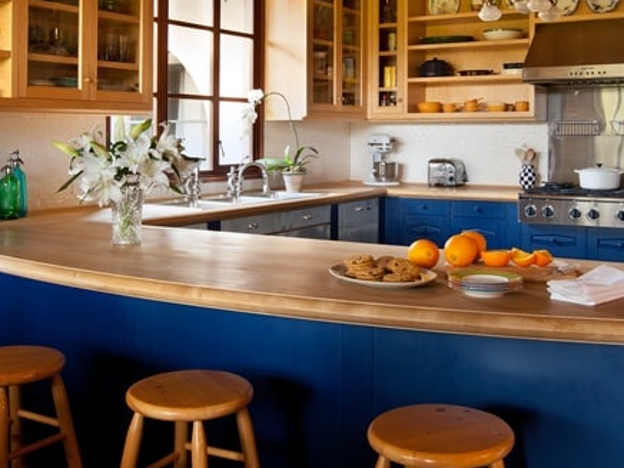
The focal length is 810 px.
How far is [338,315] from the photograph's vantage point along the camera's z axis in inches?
81.2

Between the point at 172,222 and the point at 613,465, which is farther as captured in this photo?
the point at 172,222

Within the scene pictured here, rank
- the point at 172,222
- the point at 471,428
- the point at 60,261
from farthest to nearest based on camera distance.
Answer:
the point at 172,222
the point at 60,261
the point at 471,428

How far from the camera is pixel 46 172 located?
14.5 ft

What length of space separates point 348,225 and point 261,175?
2.46 feet

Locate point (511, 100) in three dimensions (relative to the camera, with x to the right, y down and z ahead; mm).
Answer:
(1590, -1064, 6415)

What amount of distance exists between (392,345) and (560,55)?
13.3ft

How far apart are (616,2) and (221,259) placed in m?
4.28

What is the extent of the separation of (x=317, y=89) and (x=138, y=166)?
11.0 ft

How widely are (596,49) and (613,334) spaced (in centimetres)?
420

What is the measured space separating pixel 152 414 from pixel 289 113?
407 centimetres

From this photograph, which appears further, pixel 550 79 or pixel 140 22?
pixel 550 79

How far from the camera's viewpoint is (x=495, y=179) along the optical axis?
6.60 meters

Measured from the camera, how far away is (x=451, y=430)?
1.93 meters

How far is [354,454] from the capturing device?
7.84 ft

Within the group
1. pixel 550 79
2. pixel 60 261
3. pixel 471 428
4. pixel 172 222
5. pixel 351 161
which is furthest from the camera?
pixel 351 161

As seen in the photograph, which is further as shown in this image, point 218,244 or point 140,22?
point 140,22

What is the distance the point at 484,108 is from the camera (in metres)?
6.34

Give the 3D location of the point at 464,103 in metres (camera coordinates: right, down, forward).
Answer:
(1.22, -1.04, 6.43)

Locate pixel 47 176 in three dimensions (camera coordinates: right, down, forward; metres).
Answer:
(-1.46, -0.32, 4.42)

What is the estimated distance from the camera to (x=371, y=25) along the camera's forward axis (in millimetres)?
6571

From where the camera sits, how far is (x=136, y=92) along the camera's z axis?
4302mm

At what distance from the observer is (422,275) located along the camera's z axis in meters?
2.30
